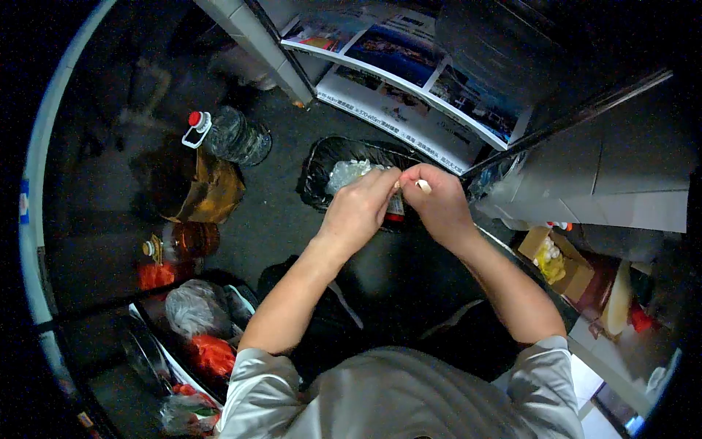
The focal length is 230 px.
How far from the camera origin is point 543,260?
55.3cm

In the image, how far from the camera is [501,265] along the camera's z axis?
0.248 meters

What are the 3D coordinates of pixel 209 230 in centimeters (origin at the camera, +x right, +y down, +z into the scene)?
(-59.6, 2.2, 73.3)

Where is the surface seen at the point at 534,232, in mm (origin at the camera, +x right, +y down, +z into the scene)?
(551, 25, 564)

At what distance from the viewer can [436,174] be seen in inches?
10.15

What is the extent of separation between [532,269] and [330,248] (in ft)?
2.173

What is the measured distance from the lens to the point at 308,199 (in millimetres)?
457

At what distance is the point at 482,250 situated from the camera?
25.5cm

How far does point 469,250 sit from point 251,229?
0.794 m

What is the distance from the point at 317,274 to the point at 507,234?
2.158 feet

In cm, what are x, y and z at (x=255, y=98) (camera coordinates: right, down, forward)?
(-40.7, -48.0, 68.8)

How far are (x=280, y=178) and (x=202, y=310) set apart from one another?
53.7cm

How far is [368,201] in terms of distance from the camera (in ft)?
0.897

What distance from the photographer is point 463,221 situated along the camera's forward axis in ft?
0.843

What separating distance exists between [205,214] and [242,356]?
0.606 meters

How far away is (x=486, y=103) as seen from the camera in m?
0.333

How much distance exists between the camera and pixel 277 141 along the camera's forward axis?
75.1cm
